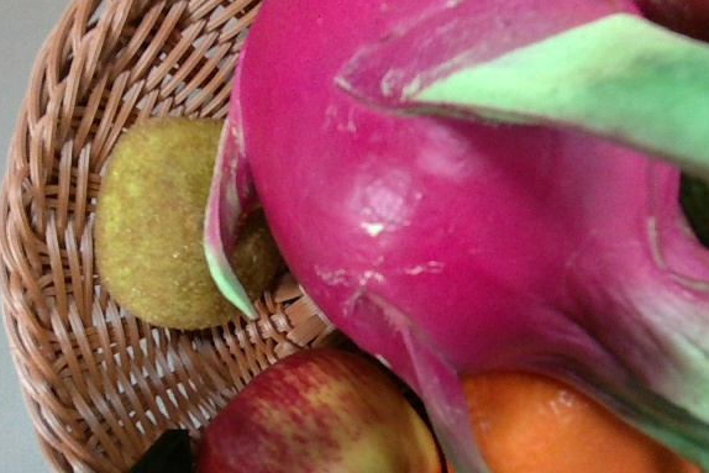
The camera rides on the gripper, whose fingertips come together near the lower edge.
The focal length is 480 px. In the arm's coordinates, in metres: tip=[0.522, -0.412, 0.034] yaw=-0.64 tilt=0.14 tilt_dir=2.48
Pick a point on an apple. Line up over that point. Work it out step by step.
Apple: at (318, 472)
Spot straight below the gripper: (332, 461)
Error right in the image: about 0.006 m (measured parallel to the ground, though from here the point appears left of the landing spot)
Error up in the image: about 0.018 m (measured parallel to the ground, though from here the point appears below the landing spot)
Image right, in the arm's axes = (cos(yaw), sin(yaw)) = (cos(-0.64), sin(-0.64)) = (0.802, -0.597)
Image up, in the arm's axes = (-sin(yaw), cos(yaw)) = (0.597, 0.802)
Move = error right * image right + error up * image up = 0.006 * (0.802, -0.597) + 0.018 * (0.597, 0.802) = (0.016, 0.011) m
Goal = tip + move = (0.522, -0.412) + (0.016, 0.011) = (0.538, -0.401) m
Distance to move = sqrt(0.016^2 + 0.011^2) = 0.019 m
Lined up before the move (within 0.02 m)? 0.019 < 0.02, so yes
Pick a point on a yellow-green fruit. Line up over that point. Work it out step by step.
Yellow-green fruit: at (153, 269)
Spot straight below the gripper: (332, 461)
Error right in the image: about -0.044 m
Error up in the image: about 0.068 m
Image right, in the arm's axes = (cos(yaw), sin(yaw)) = (cos(-0.64), sin(-0.64)) = (0.802, -0.597)
Image up, in the arm's axes = (-sin(yaw), cos(yaw)) = (0.597, 0.802)
Move = error right * image right + error up * image up = -0.044 * (0.802, -0.597) + 0.068 * (0.597, 0.802) = (0.005, 0.081) m
Goal = tip + move = (0.522, -0.412) + (0.005, 0.081) = (0.527, -0.331) m
Distance to move = sqrt(0.005^2 + 0.081^2) = 0.081 m
Lined up before the move (within 0.02 m)? 0.081 >= 0.02, so no
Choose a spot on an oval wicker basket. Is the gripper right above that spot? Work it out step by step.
Oval wicker basket: at (140, 47)
Spot straight below the gripper: (332, 461)
Error right in the image: about -0.052 m
Error up in the image: about 0.135 m
Image right, in the arm's axes = (cos(yaw), sin(yaw)) = (cos(-0.64), sin(-0.64)) = (0.802, -0.597)
Image up, in the arm's axes = (-sin(yaw), cos(yaw)) = (0.597, 0.802)
Move = error right * image right + error up * image up = -0.052 * (0.802, -0.597) + 0.135 * (0.597, 0.802) = (0.039, 0.139) m
Goal = tip + move = (0.522, -0.412) + (0.039, 0.139) = (0.561, -0.273) m
Distance to move = sqrt(0.039^2 + 0.139^2) = 0.144 m
Lined up (within 0.02 m)? 0.144 >= 0.02, so no
